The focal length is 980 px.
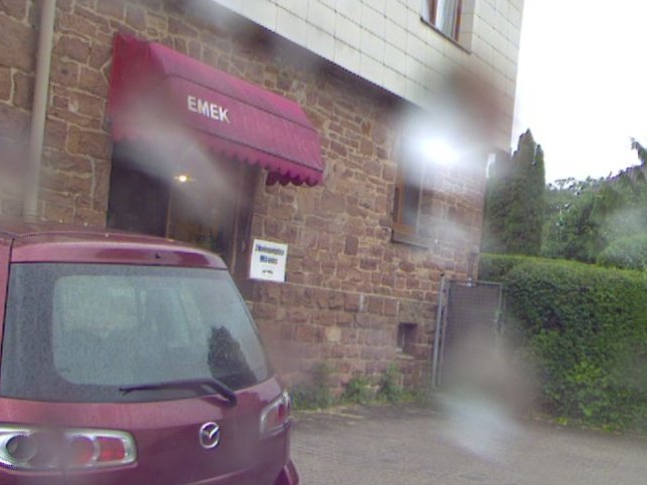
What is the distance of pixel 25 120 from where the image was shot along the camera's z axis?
798cm

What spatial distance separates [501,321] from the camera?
44.3 feet

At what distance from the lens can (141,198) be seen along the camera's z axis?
9399mm

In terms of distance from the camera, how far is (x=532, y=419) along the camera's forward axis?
12.7 meters

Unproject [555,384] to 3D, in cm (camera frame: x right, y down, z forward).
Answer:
(309, 182, 1278)

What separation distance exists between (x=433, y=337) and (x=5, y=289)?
37.0 feet

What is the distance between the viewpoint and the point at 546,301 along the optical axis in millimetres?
13015

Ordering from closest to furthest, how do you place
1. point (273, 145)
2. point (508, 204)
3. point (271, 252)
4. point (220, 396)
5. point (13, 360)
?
point (13, 360)
point (220, 396)
point (273, 145)
point (271, 252)
point (508, 204)

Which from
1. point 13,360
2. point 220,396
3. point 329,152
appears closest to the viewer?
point 13,360

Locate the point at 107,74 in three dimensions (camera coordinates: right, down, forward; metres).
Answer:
(-1.83, -1.37, 8.72)

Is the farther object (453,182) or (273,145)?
(453,182)

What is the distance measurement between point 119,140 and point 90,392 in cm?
584

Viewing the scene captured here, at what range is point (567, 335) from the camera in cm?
1278

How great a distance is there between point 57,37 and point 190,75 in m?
1.12

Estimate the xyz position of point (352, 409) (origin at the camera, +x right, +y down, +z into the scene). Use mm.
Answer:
(351, 1927, 11630)

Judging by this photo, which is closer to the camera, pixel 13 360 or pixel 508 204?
pixel 13 360

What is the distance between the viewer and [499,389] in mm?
13350

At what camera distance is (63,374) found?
3120 millimetres

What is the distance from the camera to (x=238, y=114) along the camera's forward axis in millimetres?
9068

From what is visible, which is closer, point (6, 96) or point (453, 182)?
point (6, 96)

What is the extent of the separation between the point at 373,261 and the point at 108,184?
15.4 ft

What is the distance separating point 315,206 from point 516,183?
95.9 ft

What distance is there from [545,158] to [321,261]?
29769 millimetres
